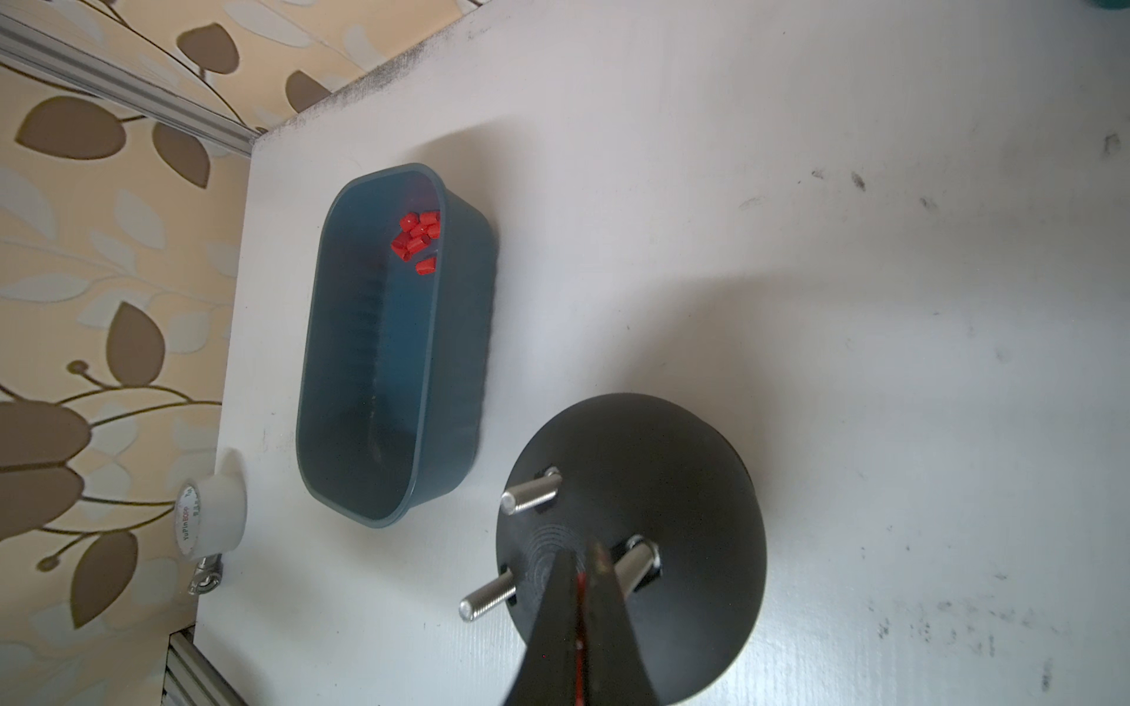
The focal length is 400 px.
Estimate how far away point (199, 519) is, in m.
0.490
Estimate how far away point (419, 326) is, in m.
0.373
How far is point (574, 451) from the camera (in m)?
0.156
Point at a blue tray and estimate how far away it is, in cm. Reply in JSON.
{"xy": [394, 371], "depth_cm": 38.8}
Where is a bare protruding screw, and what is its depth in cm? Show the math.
Pixel: (524, 496)
Edges: (500, 508), (562, 478)
Size in pixels = √((562 − 500)² + (508 − 478)²) = 69 px
Real size ≈ 2.5 cm
Depth = focal length × real size / size in pixels = 400 × 2.5 / 69 = 14.5 cm
